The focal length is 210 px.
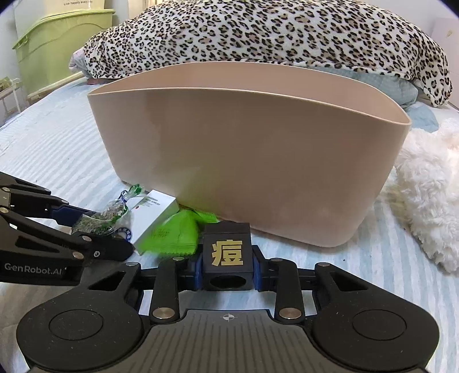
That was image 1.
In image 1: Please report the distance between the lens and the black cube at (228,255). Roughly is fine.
12 centimeters, roughly.
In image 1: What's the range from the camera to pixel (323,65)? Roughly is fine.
Roughly 47 centimeters from the viewpoint.
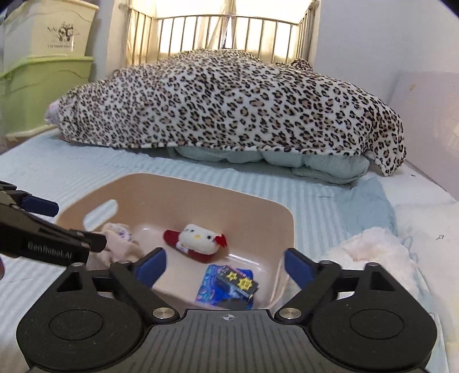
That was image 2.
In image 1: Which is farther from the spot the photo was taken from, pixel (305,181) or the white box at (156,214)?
It would be the white box at (156,214).
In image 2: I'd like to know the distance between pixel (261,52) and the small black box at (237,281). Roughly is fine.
They're about 193 centimeters apart.
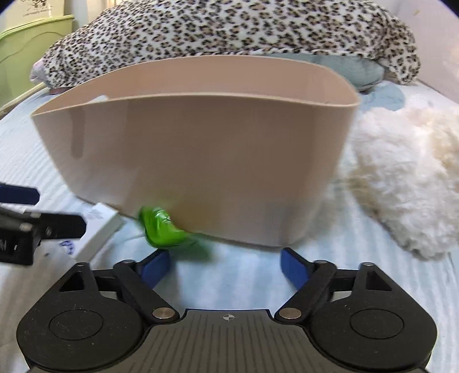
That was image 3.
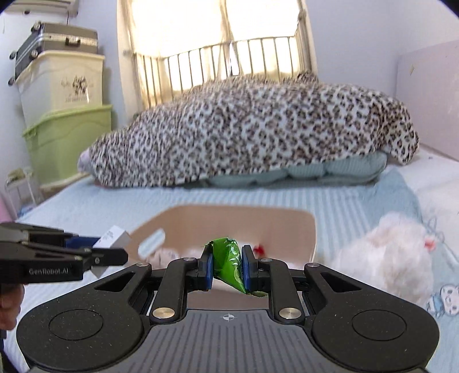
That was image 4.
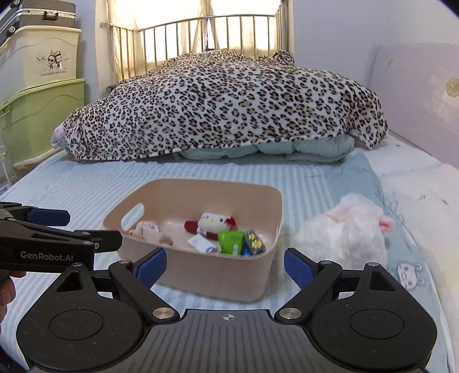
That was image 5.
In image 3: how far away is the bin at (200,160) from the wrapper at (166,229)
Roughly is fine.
Estimated: 5 centimeters.
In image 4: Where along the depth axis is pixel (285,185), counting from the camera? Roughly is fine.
About 74 centimeters.
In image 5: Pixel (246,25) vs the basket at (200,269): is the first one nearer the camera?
No.
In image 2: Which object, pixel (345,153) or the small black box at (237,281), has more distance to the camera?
I'd go with pixel (345,153).
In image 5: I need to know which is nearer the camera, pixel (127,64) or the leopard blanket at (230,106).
That would be the leopard blanket at (230,106).
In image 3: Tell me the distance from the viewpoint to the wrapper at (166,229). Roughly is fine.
I'd say 13 centimeters.
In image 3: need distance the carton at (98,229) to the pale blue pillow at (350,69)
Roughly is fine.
Close to 70 centimeters.
